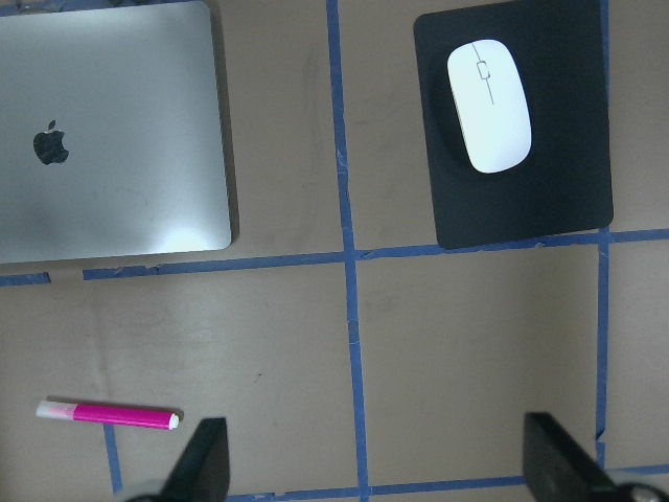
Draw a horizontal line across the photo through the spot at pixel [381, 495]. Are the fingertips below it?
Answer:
No.
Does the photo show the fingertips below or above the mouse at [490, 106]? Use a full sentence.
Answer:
In the photo, the fingertips are below the mouse at [490, 106].
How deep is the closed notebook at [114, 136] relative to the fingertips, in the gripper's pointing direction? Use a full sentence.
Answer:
In the gripper's forward direction, the gap from the tips to the closed notebook at [114, 136] measures 28.4 cm.
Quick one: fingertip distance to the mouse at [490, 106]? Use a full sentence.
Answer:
The mouse at [490, 106] lies roughly 32.8 cm from the fingertips.
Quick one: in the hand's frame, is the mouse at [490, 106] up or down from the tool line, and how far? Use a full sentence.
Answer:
The up/down move of the end effector in its own frame that lines it up with the mouse at [490, 106] is 15.7 cm up.
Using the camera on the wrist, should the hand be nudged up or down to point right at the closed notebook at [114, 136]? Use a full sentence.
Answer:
Aiming the end effector at the closed notebook at [114, 136] requires, in the camera image, a move up.
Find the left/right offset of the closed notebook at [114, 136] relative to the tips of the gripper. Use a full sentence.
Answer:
Relative to the jaws, the side-to-side position of the closed notebook at [114, 136] is 21.1 cm to the left.
